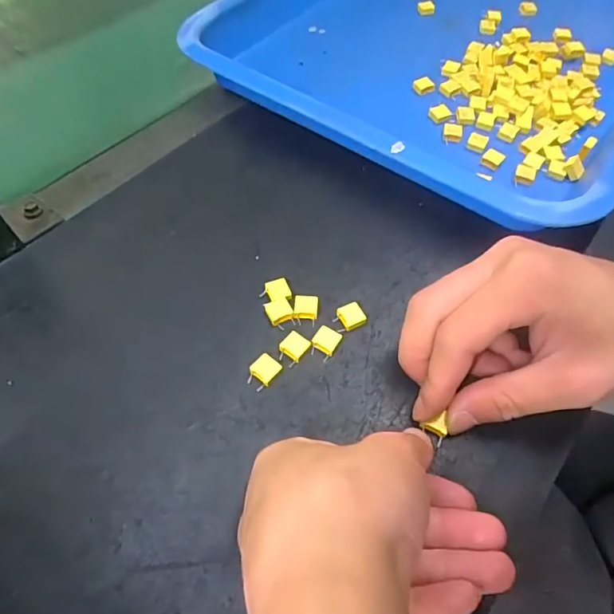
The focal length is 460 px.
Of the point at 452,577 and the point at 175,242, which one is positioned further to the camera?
the point at 175,242

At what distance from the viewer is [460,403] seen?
222 mm

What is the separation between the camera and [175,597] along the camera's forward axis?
7.57 inches

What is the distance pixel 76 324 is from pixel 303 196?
0.535 feet

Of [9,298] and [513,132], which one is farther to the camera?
[513,132]

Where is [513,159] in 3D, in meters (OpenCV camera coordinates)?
(0.147, -0.106, 0.331)

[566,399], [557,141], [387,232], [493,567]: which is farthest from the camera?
[557,141]

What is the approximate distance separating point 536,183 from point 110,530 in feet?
1.079

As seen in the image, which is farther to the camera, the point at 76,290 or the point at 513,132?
the point at 513,132

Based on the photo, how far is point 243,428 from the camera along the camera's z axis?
23.1cm

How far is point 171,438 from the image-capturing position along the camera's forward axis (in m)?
0.230

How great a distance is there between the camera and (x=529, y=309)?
198mm

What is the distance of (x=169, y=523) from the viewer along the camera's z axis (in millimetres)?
207

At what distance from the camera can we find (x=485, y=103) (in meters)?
0.359

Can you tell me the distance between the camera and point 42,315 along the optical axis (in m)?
0.266

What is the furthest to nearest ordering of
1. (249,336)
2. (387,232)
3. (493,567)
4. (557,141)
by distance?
1. (557,141)
2. (387,232)
3. (249,336)
4. (493,567)

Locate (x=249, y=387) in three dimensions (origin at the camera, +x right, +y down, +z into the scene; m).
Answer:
(-0.030, 0.043, 0.243)

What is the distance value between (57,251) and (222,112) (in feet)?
0.553

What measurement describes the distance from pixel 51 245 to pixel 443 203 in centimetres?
25.9

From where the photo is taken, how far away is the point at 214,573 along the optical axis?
0.197m

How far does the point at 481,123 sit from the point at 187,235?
233 mm

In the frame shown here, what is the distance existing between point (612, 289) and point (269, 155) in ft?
0.760

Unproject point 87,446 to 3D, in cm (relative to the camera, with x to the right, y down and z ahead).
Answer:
(-10.8, 6.9, 22.7)
